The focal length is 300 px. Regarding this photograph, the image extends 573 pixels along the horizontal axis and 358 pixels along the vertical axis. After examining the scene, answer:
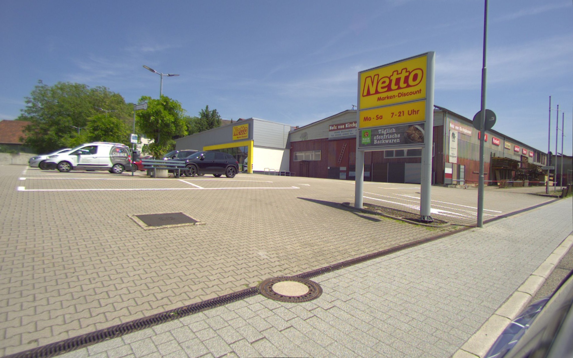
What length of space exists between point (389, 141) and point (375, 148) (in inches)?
20.0

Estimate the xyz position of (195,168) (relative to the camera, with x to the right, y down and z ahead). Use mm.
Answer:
(-5017, -398, 17113)

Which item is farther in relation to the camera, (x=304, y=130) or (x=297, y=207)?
(x=304, y=130)

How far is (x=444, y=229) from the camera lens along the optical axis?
7.53 m

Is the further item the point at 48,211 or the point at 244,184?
the point at 244,184

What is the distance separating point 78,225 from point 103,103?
61.8 metres

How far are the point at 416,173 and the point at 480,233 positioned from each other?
72.5 ft

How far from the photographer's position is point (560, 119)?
79.5 feet

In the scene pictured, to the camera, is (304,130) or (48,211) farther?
(304,130)

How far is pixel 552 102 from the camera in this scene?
21.8m

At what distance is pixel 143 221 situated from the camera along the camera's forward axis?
19.3ft

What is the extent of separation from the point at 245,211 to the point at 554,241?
23.5 feet

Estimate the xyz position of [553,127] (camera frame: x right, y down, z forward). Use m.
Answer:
(19.78, -3.38, 21.66)

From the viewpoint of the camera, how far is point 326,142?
37.0 meters

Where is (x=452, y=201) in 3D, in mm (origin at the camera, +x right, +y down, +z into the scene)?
(7688, 1138, 13427)

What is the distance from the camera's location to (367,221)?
7.83 m

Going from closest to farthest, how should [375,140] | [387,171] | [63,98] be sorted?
[375,140]
[387,171]
[63,98]

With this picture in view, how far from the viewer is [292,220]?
23.6 feet

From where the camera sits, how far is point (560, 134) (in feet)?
79.1

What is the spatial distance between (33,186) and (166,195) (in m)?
3.46

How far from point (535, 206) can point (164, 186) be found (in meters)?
16.7

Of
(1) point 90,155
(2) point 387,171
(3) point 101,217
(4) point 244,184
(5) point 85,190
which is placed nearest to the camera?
(3) point 101,217

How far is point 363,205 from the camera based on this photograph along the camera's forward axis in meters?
10.3
